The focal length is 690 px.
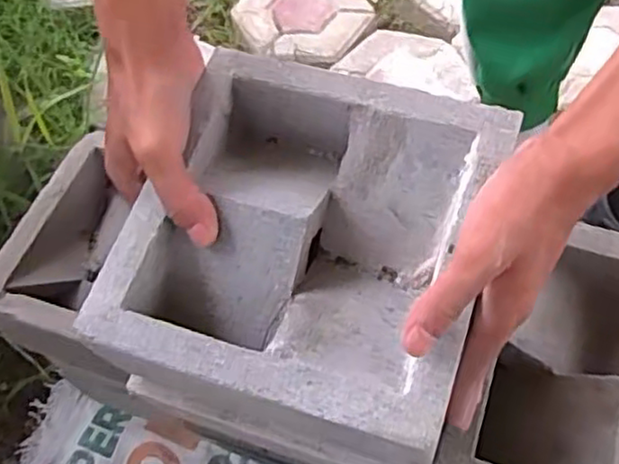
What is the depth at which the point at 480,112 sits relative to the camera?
0.40 m

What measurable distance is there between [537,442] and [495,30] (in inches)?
15.58

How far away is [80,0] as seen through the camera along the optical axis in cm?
105.6

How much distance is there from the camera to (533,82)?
26.57 inches

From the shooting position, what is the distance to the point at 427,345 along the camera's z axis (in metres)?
0.33

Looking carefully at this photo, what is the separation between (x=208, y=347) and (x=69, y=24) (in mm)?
850

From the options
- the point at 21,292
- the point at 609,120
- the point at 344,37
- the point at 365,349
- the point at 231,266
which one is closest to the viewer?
the point at 609,120

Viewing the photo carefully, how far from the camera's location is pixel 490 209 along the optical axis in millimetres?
325

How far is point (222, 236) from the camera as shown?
0.40 m

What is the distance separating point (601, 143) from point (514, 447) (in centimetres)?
21.8

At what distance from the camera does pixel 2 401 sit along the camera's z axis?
0.84 meters

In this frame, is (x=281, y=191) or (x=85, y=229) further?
(x=85, y=229)

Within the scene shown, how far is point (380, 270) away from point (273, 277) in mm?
70

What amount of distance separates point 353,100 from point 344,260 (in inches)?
3.93

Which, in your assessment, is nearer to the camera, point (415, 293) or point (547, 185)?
point (547, 185)

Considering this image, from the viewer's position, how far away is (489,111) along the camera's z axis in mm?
395

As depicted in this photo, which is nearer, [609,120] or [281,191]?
[609,120]

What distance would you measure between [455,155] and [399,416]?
0.514 ft

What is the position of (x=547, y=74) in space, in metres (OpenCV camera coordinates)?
(0.236, -0.157, 0.667)

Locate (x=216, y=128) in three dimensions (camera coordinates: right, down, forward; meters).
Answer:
(-0.058, -0.065, 0.429)

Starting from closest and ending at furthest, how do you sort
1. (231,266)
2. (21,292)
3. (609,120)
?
1. (609,120)
2. (231,266)
3. (21,292)

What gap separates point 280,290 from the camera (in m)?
0.40

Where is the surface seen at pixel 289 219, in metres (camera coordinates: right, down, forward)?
(-0.011, -0.007, 0.393)
